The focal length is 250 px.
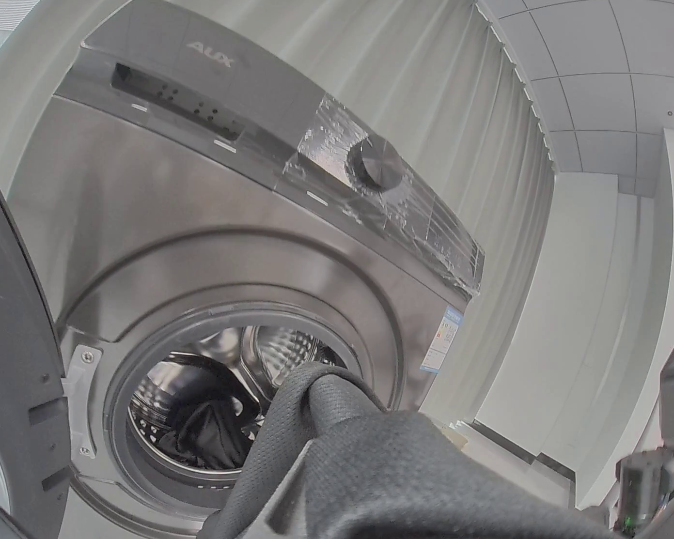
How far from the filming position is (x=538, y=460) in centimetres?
143.4

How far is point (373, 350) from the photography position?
0.318 meters

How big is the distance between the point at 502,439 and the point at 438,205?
252.3 centimetres

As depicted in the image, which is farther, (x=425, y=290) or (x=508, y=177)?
(x=508, y=177)

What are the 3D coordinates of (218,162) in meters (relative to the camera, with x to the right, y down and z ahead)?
(-0.093, -0.088, 0.186)

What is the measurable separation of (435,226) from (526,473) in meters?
2.302

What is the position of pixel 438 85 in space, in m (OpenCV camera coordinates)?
(0.478, -0.890, 1.032)

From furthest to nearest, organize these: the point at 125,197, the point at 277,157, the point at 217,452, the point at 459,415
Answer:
the point at 459,415 > the point at 217,452 > the point at 277,157 > the point at 125,197

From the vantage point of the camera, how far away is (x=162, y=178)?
167mm

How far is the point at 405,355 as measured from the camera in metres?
0.345

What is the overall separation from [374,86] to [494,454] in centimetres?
252.6

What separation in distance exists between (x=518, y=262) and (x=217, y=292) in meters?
2.279

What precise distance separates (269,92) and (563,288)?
2774 mm

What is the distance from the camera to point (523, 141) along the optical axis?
1644 mm

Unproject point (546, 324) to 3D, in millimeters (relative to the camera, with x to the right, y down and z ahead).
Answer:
(1946, 441, 1886)

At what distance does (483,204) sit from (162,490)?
172.9 centimetres

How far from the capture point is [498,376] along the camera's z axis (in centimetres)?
201.0

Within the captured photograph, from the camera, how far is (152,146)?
0.158 meters

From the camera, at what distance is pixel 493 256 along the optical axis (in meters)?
1.548

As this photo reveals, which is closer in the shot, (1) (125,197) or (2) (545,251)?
(1) (125,197)

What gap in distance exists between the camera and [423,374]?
14.83 inches

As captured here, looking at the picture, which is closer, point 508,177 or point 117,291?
point 117,291

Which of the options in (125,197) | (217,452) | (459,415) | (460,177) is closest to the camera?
(125,197)
